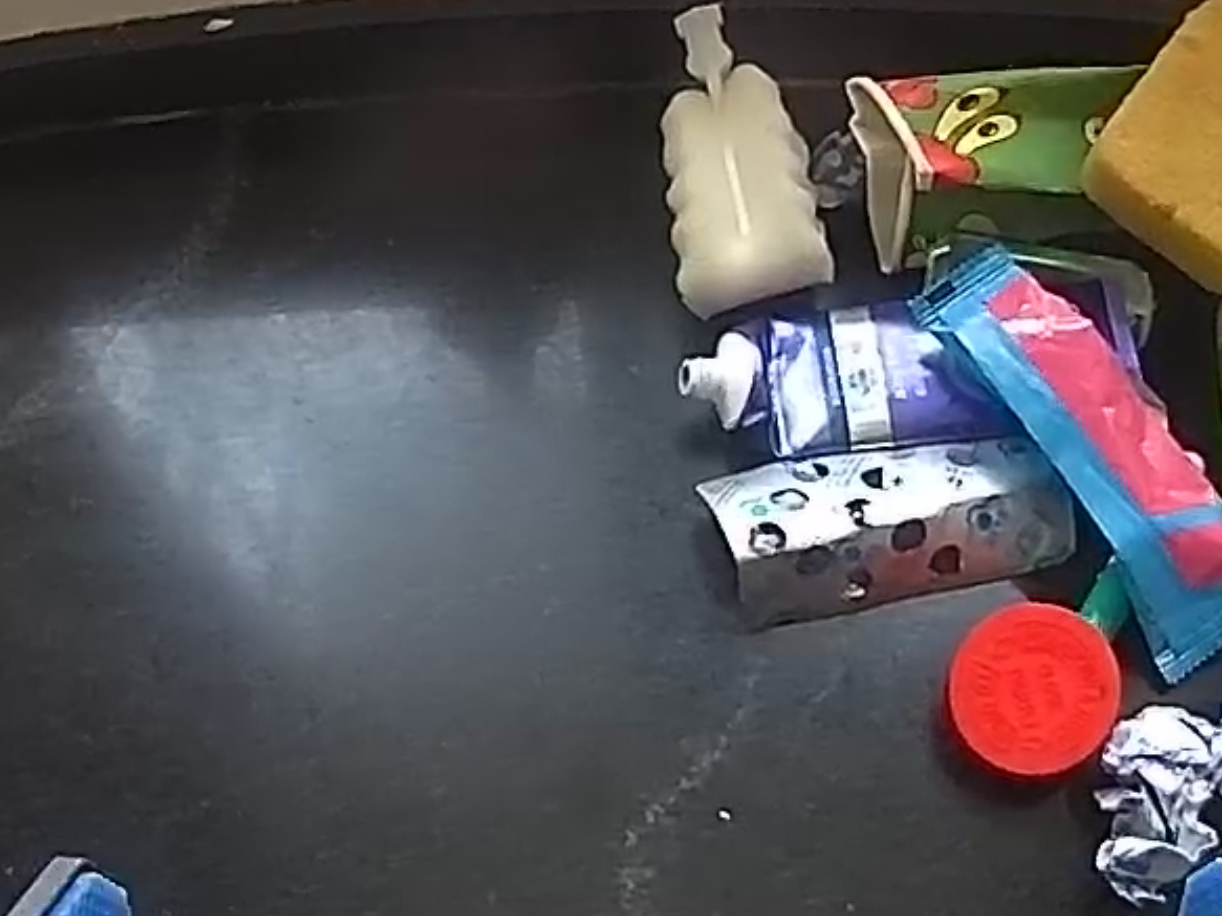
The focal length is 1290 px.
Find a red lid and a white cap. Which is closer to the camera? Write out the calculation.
Red lid: pixel (1038, 690), depth ≈ 34.5 cm
White cap: pixel (724, 378), depth ≈ 39.5 cm
Depths: 34.5 < 39.5
Closer to the camera: red lid
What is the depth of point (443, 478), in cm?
41.0
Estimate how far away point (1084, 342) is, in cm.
35.9
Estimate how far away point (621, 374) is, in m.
0.425
